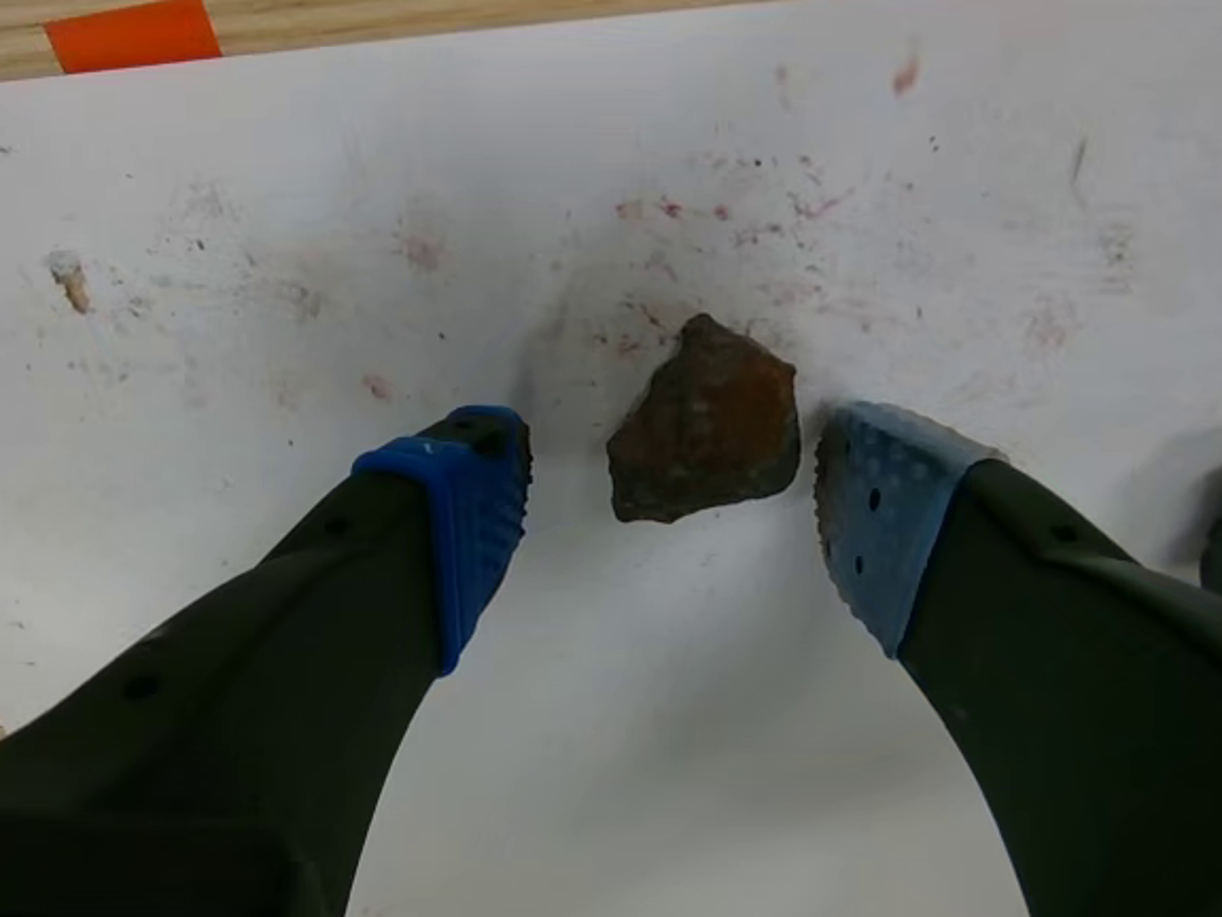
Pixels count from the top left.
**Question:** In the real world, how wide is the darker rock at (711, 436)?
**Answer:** ~0.9 in

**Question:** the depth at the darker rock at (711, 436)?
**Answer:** ~4.1 in

